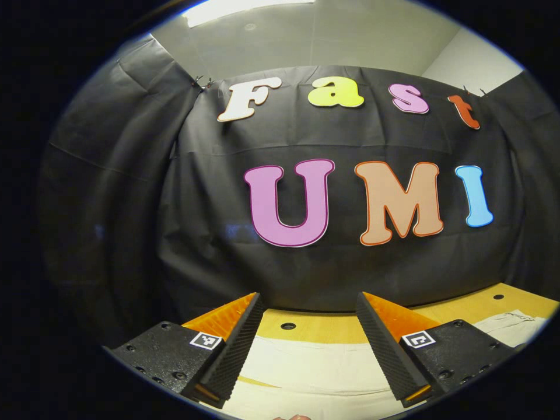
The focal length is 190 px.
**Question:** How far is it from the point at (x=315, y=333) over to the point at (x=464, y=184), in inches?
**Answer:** That's roughly 31.9 inches.

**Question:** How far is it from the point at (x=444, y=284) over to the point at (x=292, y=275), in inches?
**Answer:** That's roughly 22.4 inches.

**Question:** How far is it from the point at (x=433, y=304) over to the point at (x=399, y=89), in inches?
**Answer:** That's roughly 40.5 inches.

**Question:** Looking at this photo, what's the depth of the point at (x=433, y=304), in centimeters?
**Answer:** I'd estimate 43.3 centimeters.

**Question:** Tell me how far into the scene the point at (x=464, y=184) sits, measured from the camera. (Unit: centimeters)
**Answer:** Roughly 43.2 centimeters from the viewpoint.

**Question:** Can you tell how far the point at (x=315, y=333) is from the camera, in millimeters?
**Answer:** About 464 millimeters.

